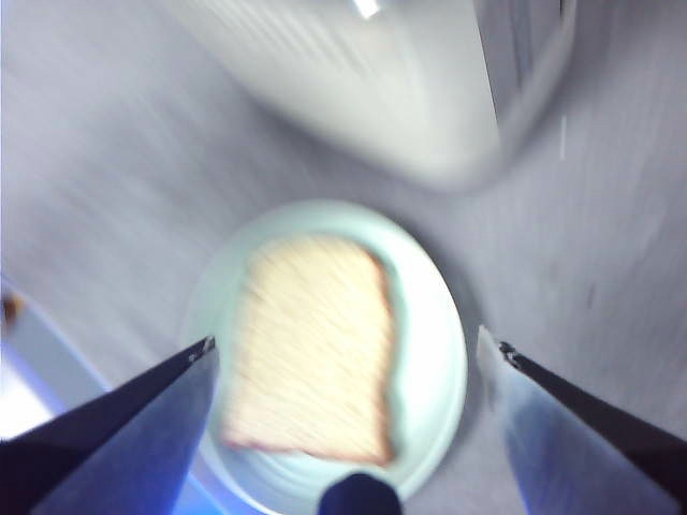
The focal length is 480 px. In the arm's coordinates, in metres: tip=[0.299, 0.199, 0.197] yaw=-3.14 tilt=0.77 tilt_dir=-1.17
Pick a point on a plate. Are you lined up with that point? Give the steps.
Plate: at (430, 348)
Going straight down, the gripper lands at: (462, 401)
Offset right in the picture ≈ -0.017 m
Offset up in the picture ≈ 0.033 m
Picture right, in the arm's axes = (cos(yaw), sin(yaw)) = (cos(-3.14), sin(-3.14)) = (-1.000, -0.002)
Picture up, in the arm's axes = (-sin(yaw), cos(yaw)) = (0.002, -1.000)
Move = offset right × picture right + offset up × picture up = -0.017 × (-1.000, -0.002) + 0.033 × (0.002, -1.000) = (0.017, -0.033) m
New position = tip + move = (0.299, 0.199) + (0.017, -0.033) = (0.316, 0.166) m
Distance to move = √(0.017² + (-0.033)²) = 0.037 m
Lined up (within 0.02 m)? 0.037 ≥ 0.02, so no
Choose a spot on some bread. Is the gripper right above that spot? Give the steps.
Bread: at (284, 327)
Going straight down, the gripper lands at: (462, 401)
Offset right in the picture ≈ -0.119 m
Offset up in the picture ≈ 0.049 m
Picture right, in the arm's axes = (cos(yaw), sin(yaw)) = (cos(-3.14), sin(-3.14)) = (-1.000, -0.002)
Picture up, in the arm's axes = (-sin(yaw), cos(yaw)) = (0.002, -1.000)
Move = offset right × picture right + offset up × picture up = -0.119 × (-1.000, -0.002) + 0.049 × (0.002, -1.000) = (0.119, -0.049) m
New position = tip + move = (0.299, 0.199) + (0.119, -0.049) = (0.418, 0.150) m
Distance to move = √(0.119² + (-0.049)²) = 0.129 m
Lined up (within 0.02 m)? 0.129 ≥ 0.02, so no
